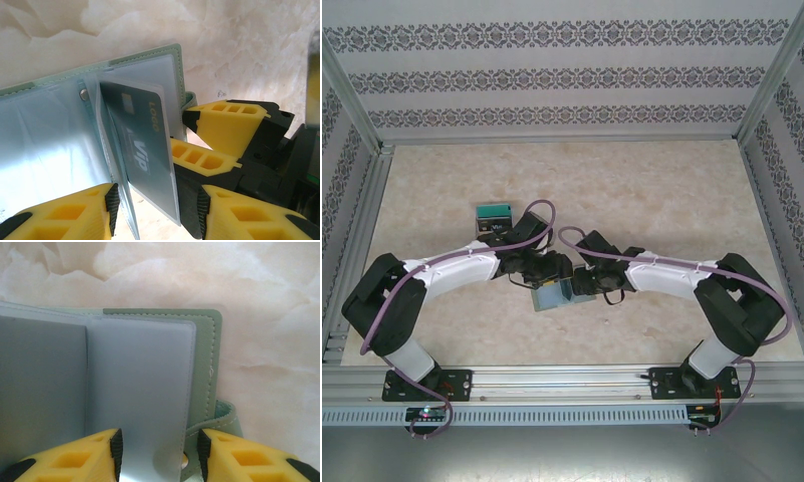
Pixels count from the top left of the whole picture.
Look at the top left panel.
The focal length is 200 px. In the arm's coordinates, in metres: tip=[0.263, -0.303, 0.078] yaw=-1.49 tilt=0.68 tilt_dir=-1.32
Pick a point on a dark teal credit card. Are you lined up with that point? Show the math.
Dark teal credit card: at (137, 145)
Where the gripper would land if it went straight down: (109, 150)
Gap right in the picture ≈ 0.008 m
Gap up in the picture ≈ 0.010 m
Picture right, in the arm's axes = (cos(yaw), sin(yaw)) = (cos(-1.49), sin(-1.49)) = (0.081, -0.997)
Picture up, in the arm's axes = (-sin(yaw), cos(yaw)) = (0.997, 0.081)
Move = gap right × picture right + gap up × picture up = 0.008 × (0.081, -0.997) + 0.010 × (0.997, 0.081) = (0.011, -0.007) m
New position = tip + move = (0.263, -0.303) + (0.011, -0.007) = (0.274, -0.310) m
Distance to move = √(0.011² + (-0.007)²) = 0.013 m
Lined up (within 0.02 m)? 0.013 < 0.02, so yes
